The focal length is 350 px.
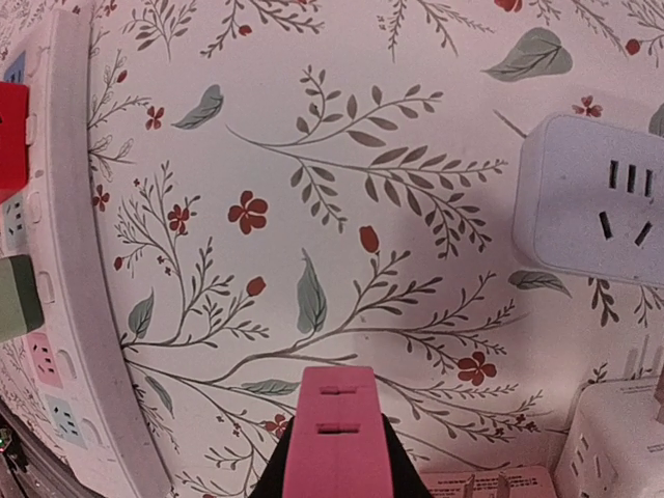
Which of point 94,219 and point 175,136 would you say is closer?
point 175,136

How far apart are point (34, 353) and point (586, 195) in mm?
272

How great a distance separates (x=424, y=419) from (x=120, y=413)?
15.6 centimetres

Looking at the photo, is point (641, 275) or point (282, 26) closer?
point (641, 275)

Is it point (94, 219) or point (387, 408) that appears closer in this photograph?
point (387, 408)

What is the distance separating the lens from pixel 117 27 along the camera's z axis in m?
0.14

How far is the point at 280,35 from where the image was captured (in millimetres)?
121

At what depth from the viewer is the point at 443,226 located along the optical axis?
11.5 centimetres

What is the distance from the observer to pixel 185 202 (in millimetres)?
142

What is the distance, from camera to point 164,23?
135mm

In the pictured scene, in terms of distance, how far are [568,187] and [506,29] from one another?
0.212 ft

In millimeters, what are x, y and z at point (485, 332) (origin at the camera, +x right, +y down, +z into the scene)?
(54, 30, 116)

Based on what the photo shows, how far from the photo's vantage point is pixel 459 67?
0.11m

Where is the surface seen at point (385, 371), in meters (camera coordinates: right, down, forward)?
(0.020, 0.047, 0.128)

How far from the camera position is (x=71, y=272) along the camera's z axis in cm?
14.1

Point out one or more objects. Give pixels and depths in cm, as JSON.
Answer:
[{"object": "pink plug", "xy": [337, 431], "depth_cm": 6.0}, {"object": "white adapter", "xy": [597, 197], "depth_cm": 7.6}]

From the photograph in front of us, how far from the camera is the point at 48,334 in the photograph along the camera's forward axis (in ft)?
0.48

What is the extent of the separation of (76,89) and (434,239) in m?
0.19
